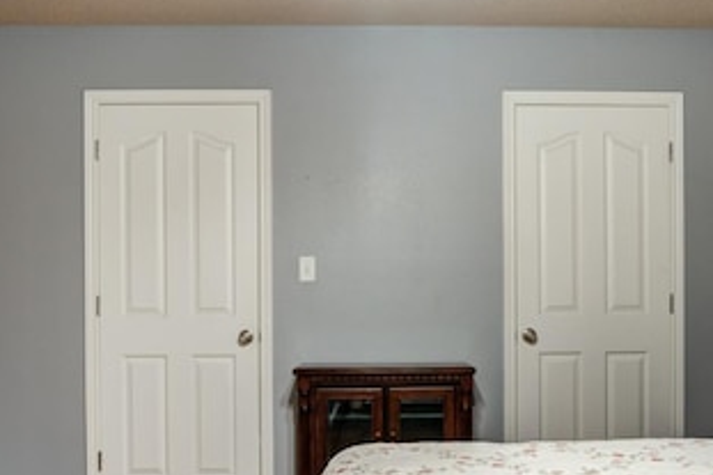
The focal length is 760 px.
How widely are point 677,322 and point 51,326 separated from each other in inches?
118

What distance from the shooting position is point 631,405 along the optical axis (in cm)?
361

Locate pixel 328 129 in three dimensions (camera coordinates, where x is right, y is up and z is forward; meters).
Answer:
(-0.13, 0.50, 3.66)

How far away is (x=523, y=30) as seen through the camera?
12.1ft

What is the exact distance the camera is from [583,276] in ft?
12.0

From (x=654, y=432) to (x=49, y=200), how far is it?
3084mm

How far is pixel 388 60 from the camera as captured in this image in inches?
145

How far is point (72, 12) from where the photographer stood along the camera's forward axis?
3.49 meters

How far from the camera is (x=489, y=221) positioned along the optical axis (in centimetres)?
365

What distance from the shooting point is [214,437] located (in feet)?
11.7

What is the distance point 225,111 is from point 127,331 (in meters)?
1.14

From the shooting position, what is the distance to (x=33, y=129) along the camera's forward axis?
3665 millimetres

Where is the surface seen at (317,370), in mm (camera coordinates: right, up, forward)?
(-172, -592, 3346)

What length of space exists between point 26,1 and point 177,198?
1.04 metres

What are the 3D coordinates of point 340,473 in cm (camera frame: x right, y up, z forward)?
(-4, -63, 200)

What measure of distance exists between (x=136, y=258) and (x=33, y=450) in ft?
3.38

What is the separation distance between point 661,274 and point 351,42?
185 centimetres

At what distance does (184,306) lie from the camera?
3.60m
